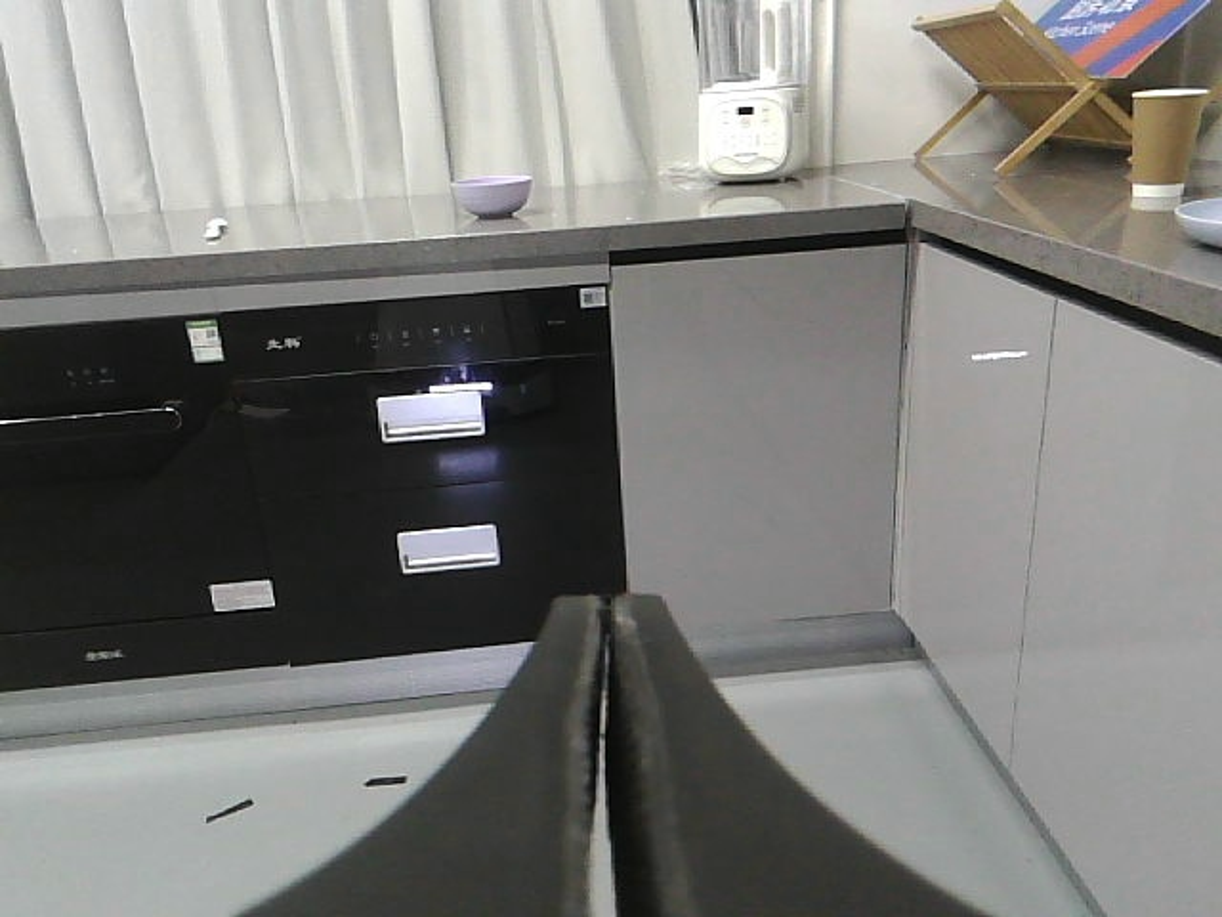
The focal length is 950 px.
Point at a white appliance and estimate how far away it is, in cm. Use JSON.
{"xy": [753, 39], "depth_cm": 175.3}
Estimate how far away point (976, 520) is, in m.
1.288
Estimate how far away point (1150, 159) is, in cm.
125.5
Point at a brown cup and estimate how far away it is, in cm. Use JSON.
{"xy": [1165, 113], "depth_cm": 121.4}
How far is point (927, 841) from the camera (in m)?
1.313
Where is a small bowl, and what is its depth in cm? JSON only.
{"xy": [489, 195], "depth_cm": 150.1}
